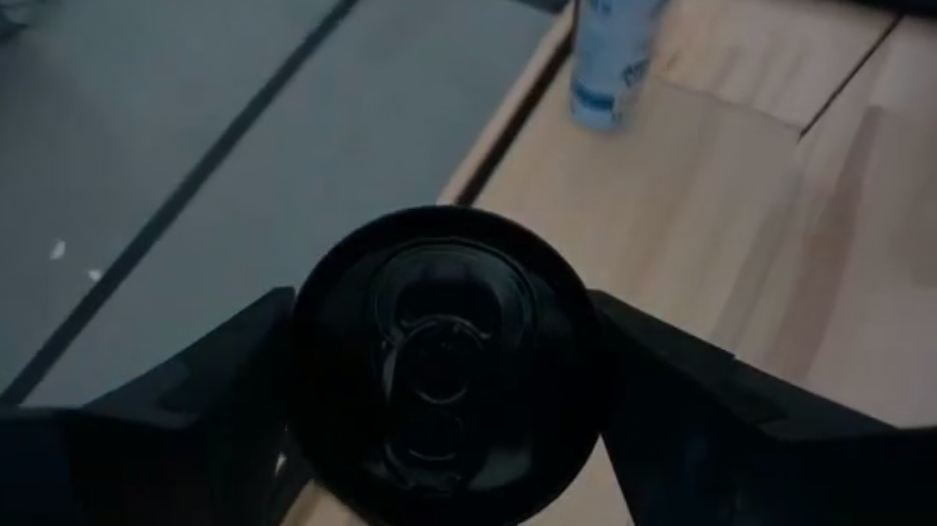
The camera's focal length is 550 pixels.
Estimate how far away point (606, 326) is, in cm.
9.2
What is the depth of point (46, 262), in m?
1.623
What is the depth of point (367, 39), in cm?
182.3
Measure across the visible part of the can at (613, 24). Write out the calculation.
Actual span ~ 5.6 cm
Endpoints: (577, 12), (656, 39)
Span in the image = sqrt((656 - 577)**2 + (39 - 12)**2) = 83 px
